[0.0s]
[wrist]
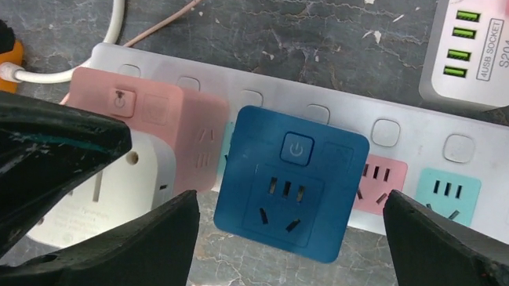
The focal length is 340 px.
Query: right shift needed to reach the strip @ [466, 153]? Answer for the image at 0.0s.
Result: Yep
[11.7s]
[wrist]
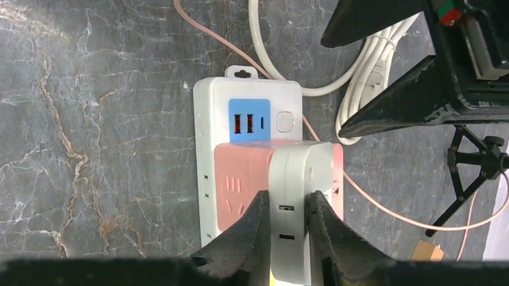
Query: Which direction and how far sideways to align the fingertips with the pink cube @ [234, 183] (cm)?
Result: Left 3.6 cm
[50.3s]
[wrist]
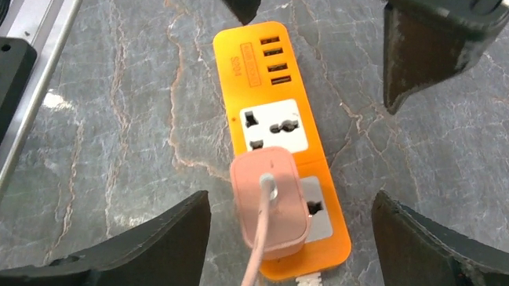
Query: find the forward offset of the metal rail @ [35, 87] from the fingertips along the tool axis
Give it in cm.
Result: Roughly 10.6 cm
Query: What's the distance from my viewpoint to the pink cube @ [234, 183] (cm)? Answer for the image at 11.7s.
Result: Roughly 21.1 cm
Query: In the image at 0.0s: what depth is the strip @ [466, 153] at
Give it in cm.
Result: Roughly 19.2 cm
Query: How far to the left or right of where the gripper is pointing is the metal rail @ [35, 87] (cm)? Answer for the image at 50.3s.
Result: Left 18.0 cm
